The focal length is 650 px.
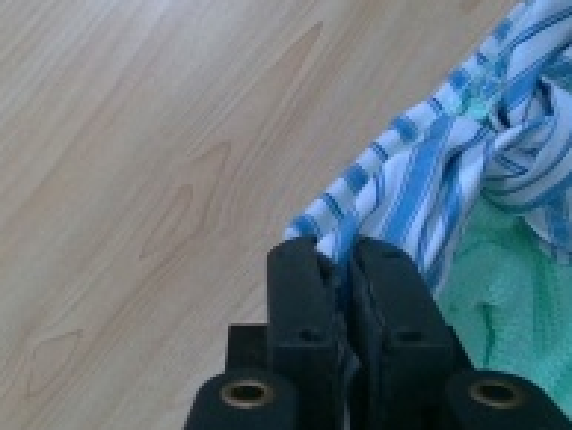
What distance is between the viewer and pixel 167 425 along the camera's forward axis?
0.744 ft

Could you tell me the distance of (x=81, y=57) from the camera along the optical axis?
0.311m

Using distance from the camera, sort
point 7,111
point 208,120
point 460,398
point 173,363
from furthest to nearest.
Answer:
point 7,111, point 208,120, point 173,363, point 460,398

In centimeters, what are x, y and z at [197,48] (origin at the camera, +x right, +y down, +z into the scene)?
(-4.1, -7.6, 30.2)

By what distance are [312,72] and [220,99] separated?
4.2 cm

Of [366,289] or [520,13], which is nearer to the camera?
[366,289]

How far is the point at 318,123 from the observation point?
0.898ft

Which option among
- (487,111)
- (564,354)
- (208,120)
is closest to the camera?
(487,111)

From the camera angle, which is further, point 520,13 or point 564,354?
point 564,354

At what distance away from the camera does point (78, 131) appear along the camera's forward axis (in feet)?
0.956

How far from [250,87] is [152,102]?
1.77 inches

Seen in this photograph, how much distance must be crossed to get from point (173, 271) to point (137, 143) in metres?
0.065

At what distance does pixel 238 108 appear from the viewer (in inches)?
11.16

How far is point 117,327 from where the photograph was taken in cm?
24.7

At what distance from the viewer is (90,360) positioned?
0.242 m

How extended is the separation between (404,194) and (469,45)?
0.206 metres

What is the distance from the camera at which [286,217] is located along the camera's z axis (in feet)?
0.841

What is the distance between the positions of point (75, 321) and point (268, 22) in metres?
0.159

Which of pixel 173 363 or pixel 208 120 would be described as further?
pixel 208 120

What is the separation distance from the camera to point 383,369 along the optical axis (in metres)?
0.074

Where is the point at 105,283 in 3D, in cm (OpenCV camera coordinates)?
(-7.3, 2.8, 25.6)

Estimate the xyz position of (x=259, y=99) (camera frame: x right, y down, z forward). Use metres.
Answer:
(-0.012, -0.050, 0.284)
